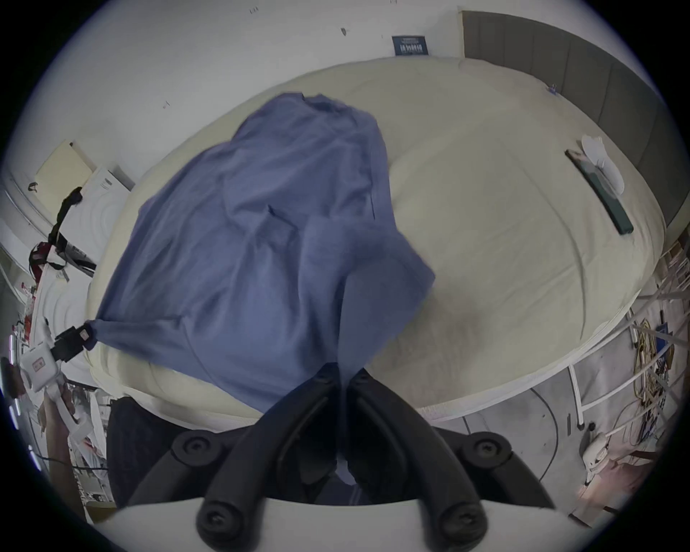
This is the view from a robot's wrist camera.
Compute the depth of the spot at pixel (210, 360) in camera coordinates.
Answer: Approx. 155 millimetres
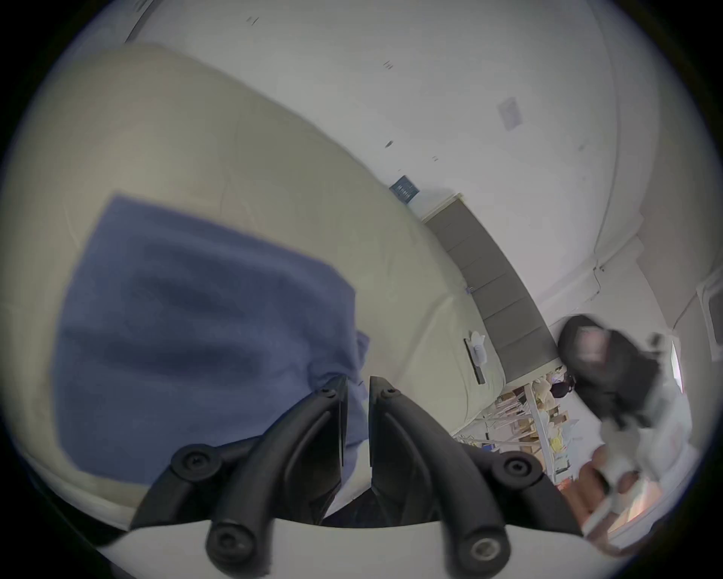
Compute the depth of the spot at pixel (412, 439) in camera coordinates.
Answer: Approx. 61 millimetres
